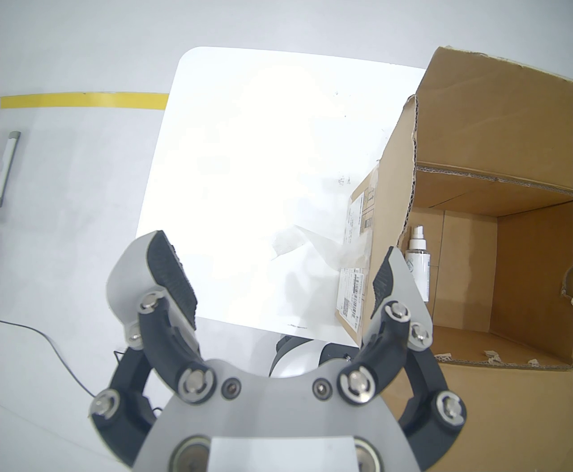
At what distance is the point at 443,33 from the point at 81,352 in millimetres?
2599

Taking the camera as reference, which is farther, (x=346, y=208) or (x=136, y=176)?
(x=136, y=176)

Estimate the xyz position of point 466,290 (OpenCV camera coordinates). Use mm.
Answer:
(353, 102, 386)

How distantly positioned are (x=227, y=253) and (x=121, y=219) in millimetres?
996

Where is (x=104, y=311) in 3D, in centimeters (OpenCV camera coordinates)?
(-89.5, 38.3, 104.5)

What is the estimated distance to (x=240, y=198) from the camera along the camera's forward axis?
0.433m

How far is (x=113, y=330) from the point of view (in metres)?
1.033

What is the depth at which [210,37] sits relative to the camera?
114.7 centimetres

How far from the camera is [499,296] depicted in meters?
0.368

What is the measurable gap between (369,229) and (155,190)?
42.4 centimetres

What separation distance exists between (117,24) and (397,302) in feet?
6.820

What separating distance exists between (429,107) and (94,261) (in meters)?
1.440

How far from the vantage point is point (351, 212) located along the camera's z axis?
0.379 m

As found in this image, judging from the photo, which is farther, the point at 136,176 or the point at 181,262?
the point at 136,176

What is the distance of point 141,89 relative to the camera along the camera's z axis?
115.5 centimetres

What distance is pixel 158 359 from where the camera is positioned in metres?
0.061

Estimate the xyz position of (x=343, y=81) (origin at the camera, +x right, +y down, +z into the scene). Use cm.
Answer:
(13.5, -33.1, 44.0)

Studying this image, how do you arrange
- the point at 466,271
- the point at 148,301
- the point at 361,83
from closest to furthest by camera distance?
the point at 148,301
the point at 466,271
the point at 361,83

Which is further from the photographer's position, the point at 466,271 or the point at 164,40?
the point at 164,40

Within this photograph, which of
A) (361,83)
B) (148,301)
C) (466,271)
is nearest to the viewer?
(148,301)

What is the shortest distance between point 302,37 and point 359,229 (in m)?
1.331

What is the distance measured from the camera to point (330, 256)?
0.413m

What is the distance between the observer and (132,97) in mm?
1163
